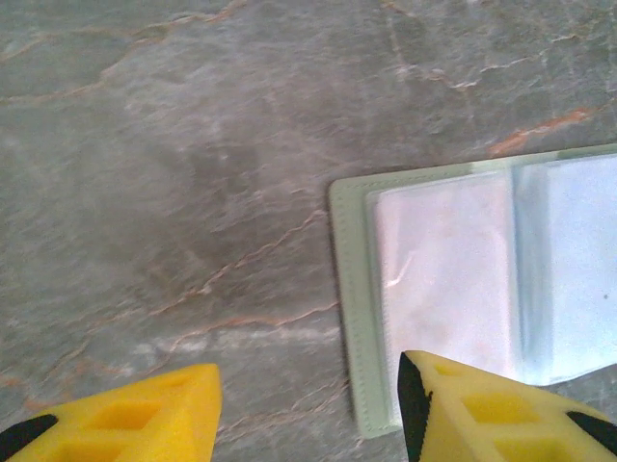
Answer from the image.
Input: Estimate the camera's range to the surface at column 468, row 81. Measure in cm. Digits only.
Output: 14.8
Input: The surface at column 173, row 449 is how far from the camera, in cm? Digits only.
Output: 6.4
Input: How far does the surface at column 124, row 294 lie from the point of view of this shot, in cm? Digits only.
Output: 13.1
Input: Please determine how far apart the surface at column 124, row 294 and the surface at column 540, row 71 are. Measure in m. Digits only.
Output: 0.183
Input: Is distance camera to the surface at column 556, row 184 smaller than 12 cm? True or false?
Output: False
